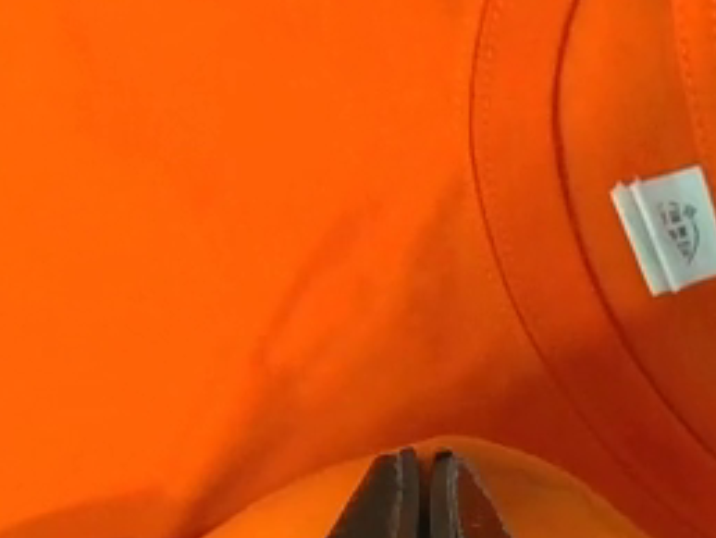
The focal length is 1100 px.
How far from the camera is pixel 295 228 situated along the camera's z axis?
289 mm

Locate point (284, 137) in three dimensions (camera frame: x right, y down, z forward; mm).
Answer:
(-18, -33, 285)

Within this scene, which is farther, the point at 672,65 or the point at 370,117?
the point at 370,117

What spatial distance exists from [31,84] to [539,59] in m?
0.145

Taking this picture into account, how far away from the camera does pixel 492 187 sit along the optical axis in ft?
0.866

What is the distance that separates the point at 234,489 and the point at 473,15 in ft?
0.486

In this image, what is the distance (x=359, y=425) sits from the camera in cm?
29.1

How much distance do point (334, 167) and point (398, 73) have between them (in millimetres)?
29

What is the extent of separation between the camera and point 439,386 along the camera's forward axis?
27.9 centimetres

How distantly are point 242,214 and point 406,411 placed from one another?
0.223 feet

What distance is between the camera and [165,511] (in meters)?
0.324

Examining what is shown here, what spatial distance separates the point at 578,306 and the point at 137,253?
0.411ft

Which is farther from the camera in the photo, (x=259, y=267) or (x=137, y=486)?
(x=137, y=486)

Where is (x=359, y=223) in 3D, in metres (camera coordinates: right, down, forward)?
(0.001, -0.011, 0.280)

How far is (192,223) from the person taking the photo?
0.301 metres

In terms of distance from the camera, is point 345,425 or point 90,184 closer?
point 345,425

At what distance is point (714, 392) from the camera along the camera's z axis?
0.252 metres

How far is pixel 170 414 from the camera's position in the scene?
316 millimetres

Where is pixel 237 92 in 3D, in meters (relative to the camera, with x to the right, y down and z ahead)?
(-0.031, -0.045, 0.288)

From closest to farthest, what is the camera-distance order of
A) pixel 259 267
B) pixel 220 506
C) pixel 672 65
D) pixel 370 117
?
pixel 672 65 → pixel 370 117 → pixel 259 267 → pixel 220 506

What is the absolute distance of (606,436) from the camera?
10.46 inches

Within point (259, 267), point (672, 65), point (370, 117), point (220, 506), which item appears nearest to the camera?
point (672, 65)

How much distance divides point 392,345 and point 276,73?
7.5 centimetres
